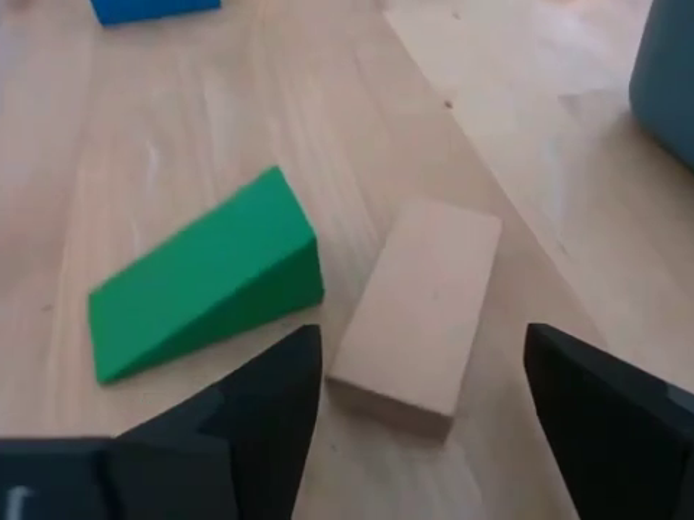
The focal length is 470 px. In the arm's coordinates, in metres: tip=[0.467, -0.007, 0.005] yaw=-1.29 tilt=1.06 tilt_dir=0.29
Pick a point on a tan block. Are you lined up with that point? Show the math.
Tan block: pixel (417, 314)
Spot straight below the gripper: (421, 340)
Gap right in the image ≈ -0.001 m
Gap up in the image ≈ 0.006 m
Image right, in the arm's axes = (cos(yaw), sin(yaw)) = (cos(-1.29), sin(-1.29)) = (0.277, -0.961)
Image up, in the arm's axes = (-sin(yaw), cos(yaw)) = (0.961, 0.277)
Move = gap right × image right + gap up × image up = -0.001 × (0.277, -0.961) + 0.006 × (0.961, 0.277) = (0.005, 0.003) m
New position = tip + move = (0.467, -0.007) + (0.005, 0.003) = (0.472, -0.004) m
Length of the move = √(0.005² + 0.003²) = 0.006 m
Lined up (within 0.02 m)? 0.006 < 0.02, so yes
